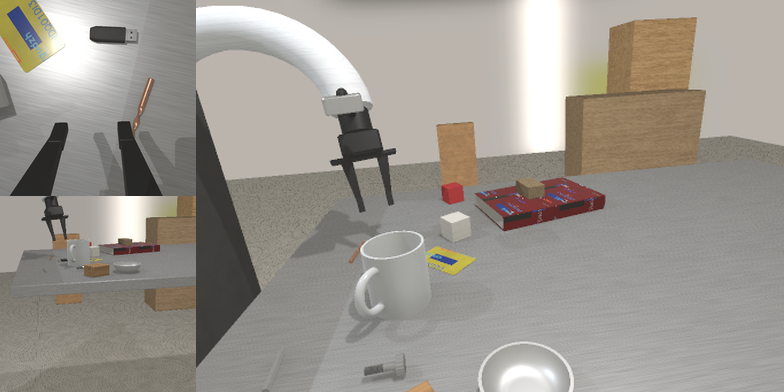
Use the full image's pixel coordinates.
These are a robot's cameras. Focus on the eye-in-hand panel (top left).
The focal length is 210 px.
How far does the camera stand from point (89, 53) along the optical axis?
8.93 inches

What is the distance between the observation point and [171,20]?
0.711 feet

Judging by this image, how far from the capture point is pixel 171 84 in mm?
219

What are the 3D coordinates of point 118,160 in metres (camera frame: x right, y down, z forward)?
(0.023, 0.068, 0.228)

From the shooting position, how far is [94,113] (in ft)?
0.750

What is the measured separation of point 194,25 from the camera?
0.704 ft

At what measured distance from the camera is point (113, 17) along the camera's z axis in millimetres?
223

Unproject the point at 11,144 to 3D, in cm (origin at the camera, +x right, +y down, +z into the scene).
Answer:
(-9.7, 5.2, 23.9)

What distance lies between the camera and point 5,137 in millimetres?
240

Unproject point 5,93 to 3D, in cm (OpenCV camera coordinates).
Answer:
(-10.2, -0.5, 23.5)

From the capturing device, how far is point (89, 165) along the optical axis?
231mm

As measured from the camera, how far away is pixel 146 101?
223 millimetres
